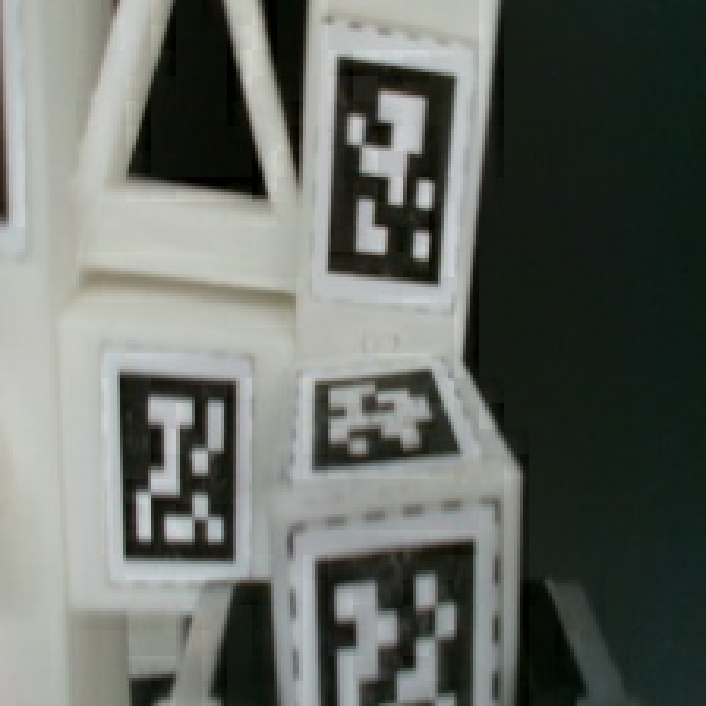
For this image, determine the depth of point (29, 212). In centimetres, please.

7.9 centimetres

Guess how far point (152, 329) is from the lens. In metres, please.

0.084 metres

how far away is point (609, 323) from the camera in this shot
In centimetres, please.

19.0 centimetres

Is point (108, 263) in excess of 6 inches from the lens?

No

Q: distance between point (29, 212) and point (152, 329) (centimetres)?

2.1 centimetres

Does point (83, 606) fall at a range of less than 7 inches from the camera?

Yes

